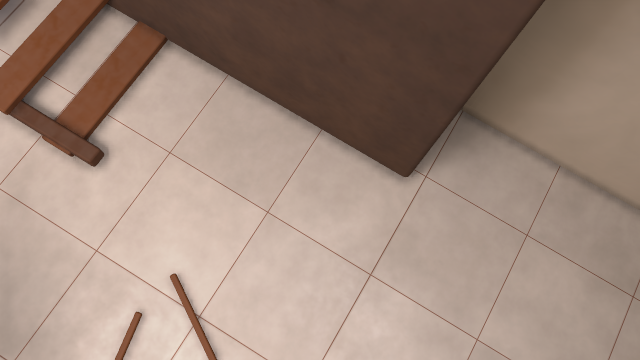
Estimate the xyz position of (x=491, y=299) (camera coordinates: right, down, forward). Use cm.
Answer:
(56.8, 39.6, 173.1)

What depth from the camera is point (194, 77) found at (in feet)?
6.210

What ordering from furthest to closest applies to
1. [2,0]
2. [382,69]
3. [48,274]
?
1. [2,0]
2. [48,274]
3. [382,69]

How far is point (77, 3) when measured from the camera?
1847 millimetres

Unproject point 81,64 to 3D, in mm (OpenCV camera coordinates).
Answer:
(-856, -415, 1878)

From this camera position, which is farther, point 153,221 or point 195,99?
point 195,99

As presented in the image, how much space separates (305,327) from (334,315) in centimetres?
10.0

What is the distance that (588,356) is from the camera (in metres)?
1.698

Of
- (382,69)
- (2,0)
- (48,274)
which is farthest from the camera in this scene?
(2,0)

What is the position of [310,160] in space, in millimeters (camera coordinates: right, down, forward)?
(-33, -68, 1830)

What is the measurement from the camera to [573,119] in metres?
1.634

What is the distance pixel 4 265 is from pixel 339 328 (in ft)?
3.550

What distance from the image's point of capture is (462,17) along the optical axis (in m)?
0.997

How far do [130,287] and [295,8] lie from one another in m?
1.011

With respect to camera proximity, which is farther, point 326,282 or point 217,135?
point 217,135

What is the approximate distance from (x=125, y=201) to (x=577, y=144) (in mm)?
1512

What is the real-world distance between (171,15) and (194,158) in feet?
1.563

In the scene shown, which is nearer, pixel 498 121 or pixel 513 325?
pixel 513 325

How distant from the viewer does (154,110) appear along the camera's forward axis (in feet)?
6.054

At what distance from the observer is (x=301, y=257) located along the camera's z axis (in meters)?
1.729

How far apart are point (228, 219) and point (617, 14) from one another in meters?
1.246

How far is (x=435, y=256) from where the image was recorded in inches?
69.31

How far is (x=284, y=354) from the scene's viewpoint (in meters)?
1.637
